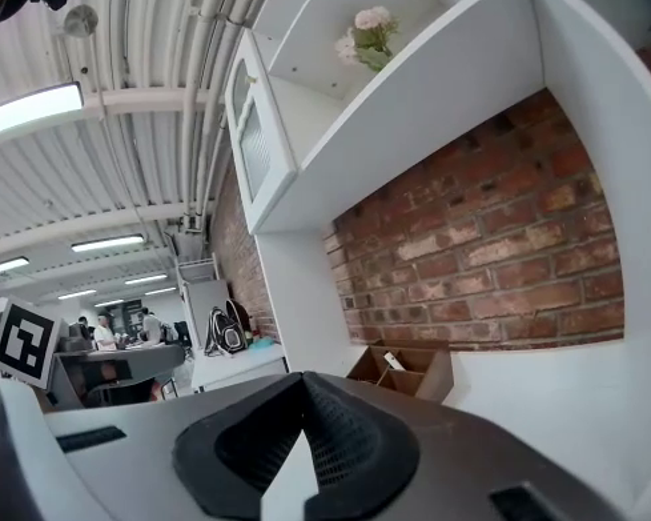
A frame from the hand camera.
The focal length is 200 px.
How far is point [229, 196] away from point [232, 199] in m?
0.13 metres
How far is point [450, 344] from where the picture was taken in m?
0.46 metres
how far is it point [321, 213] to point [171, 172]
Answer in m.
2.61 metres
Quick one: point [200, 208] nearer the lens than point [229, 196]?
No
checking depth order, point [410, 216] or point [171, 172] nearer the camera?
Point [410, 216]
How much distance lies between point [200, 208] and point [410, 216], point to point in m?
2.76 metres
Is point [321, 213] in excess of 1 metre from the lens?
No
